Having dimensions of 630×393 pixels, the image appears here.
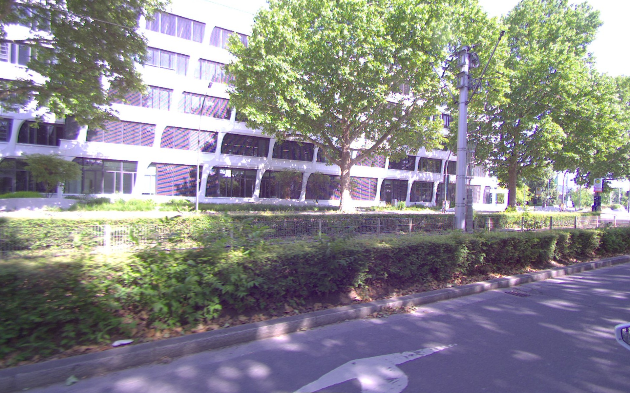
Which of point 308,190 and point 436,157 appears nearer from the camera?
point 308,190

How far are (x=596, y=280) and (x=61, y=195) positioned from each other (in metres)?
27.9

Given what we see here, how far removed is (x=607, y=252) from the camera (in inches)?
373

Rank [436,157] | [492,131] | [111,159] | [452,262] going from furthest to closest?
[436,157], [492,131], [111,159], [452,262]

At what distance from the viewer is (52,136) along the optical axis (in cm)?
3165

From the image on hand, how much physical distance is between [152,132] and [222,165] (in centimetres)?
709

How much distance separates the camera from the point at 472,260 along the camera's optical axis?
6511 millimetres

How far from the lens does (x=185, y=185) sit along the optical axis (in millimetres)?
32450

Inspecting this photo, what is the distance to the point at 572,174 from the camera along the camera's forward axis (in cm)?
5543

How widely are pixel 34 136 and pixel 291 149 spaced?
25.2 meters

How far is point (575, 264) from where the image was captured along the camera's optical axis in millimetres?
7829

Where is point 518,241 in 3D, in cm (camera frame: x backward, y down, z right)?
(-740, 94, 460)

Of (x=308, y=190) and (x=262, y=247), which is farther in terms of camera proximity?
(x=308, y=190)

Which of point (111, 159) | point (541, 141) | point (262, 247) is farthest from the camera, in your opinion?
point (541, 141)

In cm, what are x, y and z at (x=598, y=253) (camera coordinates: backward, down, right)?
(-933, 151, 810)

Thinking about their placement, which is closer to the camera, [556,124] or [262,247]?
[262,247]

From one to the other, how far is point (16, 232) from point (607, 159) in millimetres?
62151

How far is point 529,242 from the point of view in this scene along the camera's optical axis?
7.71 metres

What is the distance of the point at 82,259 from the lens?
7141mm

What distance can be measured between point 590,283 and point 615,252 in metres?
4.81

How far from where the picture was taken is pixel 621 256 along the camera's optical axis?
30.7 ft

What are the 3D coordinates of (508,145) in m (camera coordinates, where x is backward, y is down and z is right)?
(-39.85, -6.28, 23.53)

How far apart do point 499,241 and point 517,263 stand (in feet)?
3.05
